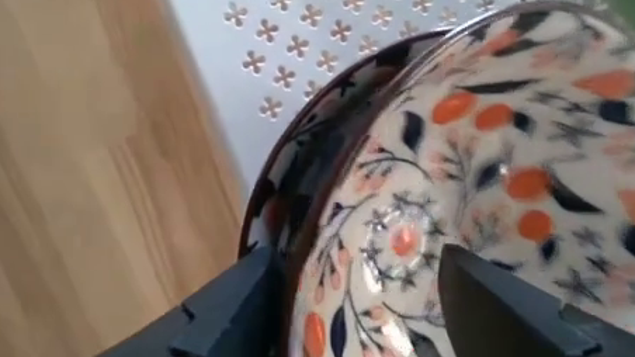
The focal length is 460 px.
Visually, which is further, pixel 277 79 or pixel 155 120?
pixel 155 120

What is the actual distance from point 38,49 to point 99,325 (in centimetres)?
17.9

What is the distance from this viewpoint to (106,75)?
0.283 meters

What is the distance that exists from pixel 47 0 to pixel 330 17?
0.209 meters

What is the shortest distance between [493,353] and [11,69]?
303mm

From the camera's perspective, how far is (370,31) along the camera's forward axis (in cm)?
15.8

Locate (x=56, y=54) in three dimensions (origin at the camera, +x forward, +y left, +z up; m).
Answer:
(0.275, 0.158, 0.075)

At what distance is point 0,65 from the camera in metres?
0.269

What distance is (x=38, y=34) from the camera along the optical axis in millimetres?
272

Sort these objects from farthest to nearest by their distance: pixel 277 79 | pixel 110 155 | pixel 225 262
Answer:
1. pixel 225 262
2. pixel 110 155
3. pixel 277 79

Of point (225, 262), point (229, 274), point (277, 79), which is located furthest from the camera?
point (225, 262)

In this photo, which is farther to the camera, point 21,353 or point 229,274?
point 21,353

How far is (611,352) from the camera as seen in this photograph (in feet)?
0.194

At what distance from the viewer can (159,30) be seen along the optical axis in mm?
286

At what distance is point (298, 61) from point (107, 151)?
0.613 ft

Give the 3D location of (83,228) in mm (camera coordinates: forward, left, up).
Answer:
(292, 151, -32)

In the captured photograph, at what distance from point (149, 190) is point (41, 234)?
72 mm

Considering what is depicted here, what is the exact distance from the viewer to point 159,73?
11.41 inches

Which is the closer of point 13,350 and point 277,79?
point 277,79

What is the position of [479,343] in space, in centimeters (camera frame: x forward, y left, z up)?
(8.3, -3.0, -3.0)

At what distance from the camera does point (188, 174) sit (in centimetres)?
30.2

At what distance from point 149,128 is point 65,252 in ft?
0.316

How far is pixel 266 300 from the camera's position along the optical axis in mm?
89
